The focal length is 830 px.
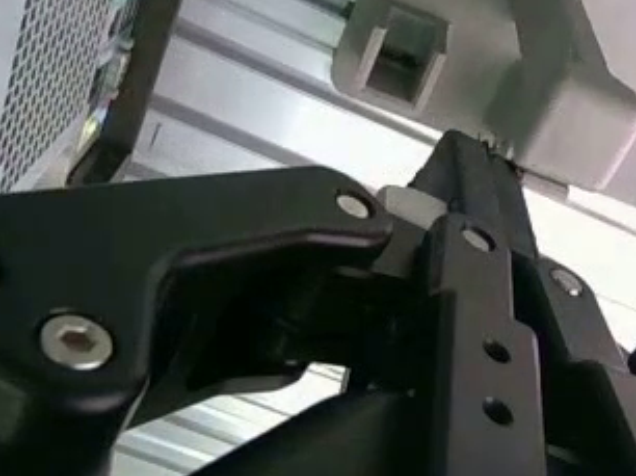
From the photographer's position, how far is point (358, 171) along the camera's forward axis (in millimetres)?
398

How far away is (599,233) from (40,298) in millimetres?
363

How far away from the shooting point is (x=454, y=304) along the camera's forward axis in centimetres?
9.7

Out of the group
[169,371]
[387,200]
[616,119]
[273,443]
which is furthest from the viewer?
[616,119]

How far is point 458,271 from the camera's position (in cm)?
10.7

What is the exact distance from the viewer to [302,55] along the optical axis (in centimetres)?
37.0

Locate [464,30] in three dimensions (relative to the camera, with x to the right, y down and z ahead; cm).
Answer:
(6.3, -8.9, 34.6)

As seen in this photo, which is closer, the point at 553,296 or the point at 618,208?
the point at 553,296

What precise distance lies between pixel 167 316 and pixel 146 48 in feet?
0.933

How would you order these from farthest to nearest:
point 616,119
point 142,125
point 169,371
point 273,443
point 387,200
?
point 142,125
point 616,119
point 387,200
point 169,371
point 273,443

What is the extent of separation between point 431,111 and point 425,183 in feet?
0.708

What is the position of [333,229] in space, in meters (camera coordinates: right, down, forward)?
(0.002, -0.001, 0.106)

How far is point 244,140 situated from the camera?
0.397 m

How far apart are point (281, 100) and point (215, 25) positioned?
44 mm

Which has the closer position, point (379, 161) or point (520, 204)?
point (520, 204)

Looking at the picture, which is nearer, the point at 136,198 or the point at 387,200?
the point at 136,198

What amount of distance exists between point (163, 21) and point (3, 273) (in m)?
0.290

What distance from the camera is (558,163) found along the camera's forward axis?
22.2 cm

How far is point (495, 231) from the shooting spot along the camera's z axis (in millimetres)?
123

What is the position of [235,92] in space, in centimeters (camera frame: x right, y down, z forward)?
(-3.7, -6.7, 38.4)

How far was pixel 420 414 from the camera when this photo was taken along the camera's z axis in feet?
0.272

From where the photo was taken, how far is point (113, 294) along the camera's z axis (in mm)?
81

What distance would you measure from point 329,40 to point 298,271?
0.275 metres
